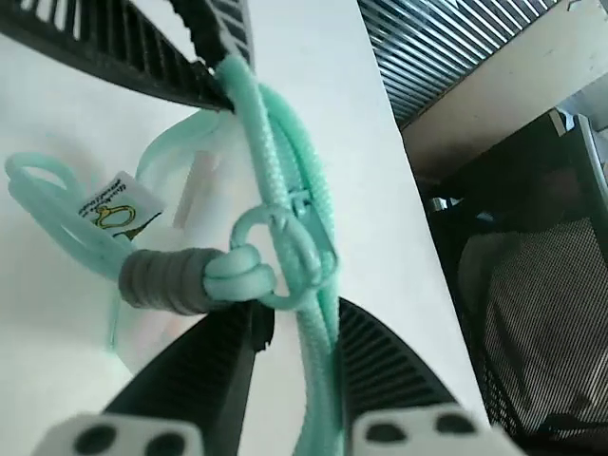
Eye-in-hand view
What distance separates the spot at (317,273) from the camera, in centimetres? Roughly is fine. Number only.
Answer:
11
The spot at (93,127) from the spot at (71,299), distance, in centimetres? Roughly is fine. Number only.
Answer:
11
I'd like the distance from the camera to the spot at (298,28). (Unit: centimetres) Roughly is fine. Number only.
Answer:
41
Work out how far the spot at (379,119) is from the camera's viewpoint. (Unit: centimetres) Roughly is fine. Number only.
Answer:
45
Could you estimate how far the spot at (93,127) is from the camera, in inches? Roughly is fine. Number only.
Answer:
10
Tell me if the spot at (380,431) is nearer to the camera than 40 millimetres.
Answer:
No.
